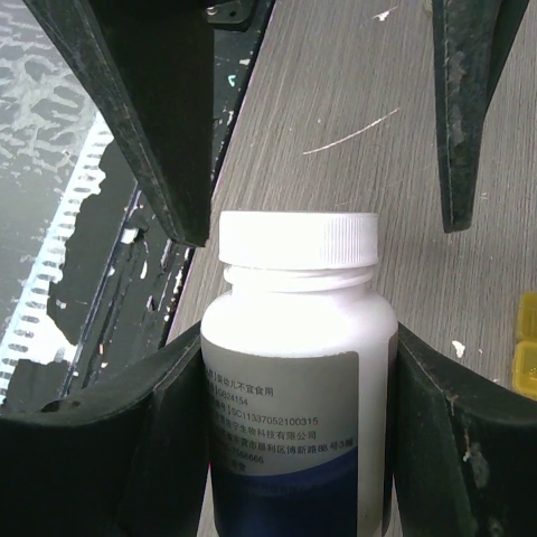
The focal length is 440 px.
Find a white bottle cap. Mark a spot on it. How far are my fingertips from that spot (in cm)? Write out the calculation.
Where the fingertips would meet: at (300, 326), depth ~ 14.9 cm
White bottle cap: at (274, 241), depth ~ 9.3 cm
Ahead = object depth - fingertip depth = 9.3 - 14.9 = -5.6 cm
Right of the fingertips ~ -0.5 cm
Down from the fingertips ~ -2.5 cm
Straight-line distance = sqrt(ahead**2 + right**2 + down**2) = sqrt((-5.6)**2 + (-0.5)**2 + (-2.5)**2) = 6.2 cm
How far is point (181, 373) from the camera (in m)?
0.10
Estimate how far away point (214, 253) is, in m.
0.32
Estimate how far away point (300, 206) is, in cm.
32.0
